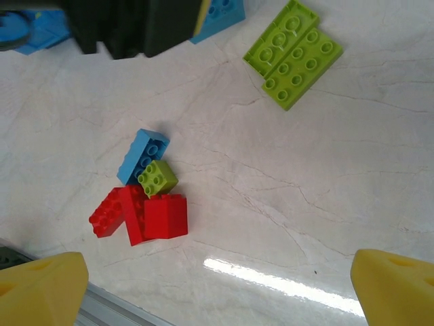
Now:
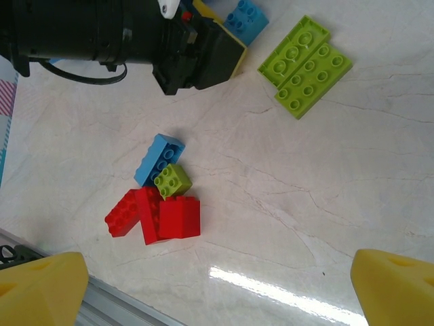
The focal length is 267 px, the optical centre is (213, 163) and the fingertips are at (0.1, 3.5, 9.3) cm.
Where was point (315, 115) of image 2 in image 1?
[304, 106]
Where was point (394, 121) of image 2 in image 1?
[387, 111]
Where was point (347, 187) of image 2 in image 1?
[339, 182]
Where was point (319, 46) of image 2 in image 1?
[307, 31]
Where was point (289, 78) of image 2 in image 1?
[276, 67]
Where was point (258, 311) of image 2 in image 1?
[248, 311]
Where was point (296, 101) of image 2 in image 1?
[283, 91]
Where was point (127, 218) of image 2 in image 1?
[112, 218]
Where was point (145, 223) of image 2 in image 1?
[130, 223]
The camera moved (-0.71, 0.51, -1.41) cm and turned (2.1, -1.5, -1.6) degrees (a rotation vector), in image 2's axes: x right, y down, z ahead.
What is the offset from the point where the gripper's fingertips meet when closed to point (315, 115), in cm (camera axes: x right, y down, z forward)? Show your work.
Match in image 1: (304, 106)
Lens distortion: small
Without the rotation = (304, 106) rotated by (-2.1, 1.5, 1.6) degrees = (313, 118)
Parallax in y = 118 − 115 = 3 px, too small to triangulate
Depth ≈ 23.9 cm
Right of the camera = (x − centre x) × depth ÷ focal length = (315 − 213) × 23.9 ÷ 267 = 9.1 cm
Down from the camera = (y − centre y) × depth ÷ focal length = (115 − 163) × 23.9 ÷ 267 = -4.3 cm
Offset = (right, down, depth) − fingertips = (9.1, -4.3, 23.9) − (0.1, 3.5, 9.3) = (9.0, -7.8, 14.6) cm
Between the fingers? no
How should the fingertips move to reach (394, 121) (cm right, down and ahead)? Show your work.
Match in image 1: (387, 111)
Lens distortion: small
Without the rotation = (387, 111) rotated by (-2.1, 1.5, 1.6) degrees = (397, 125)
Parallax in y = 125 − 121 = 4 px, too small to triangulate
Depth ≈ 20.5 cm
Right of the camera = (x − centre x) × depth ÷ focal length = (394 − 213) × 20.5 ÷ 267 = 13.9 cm
Down from the camera = (y − centre y) × depth ÷ focal length = (121 − 163) × 20.5 ÷ 267 = -3.2 cm
Offset = (right, down, depth) − fingertips = (13.9, -3.2, 20.5) − (0.1, 3.5, 9.3) = (13.8, -6.7, 11.2) cm
Between the fingers? no
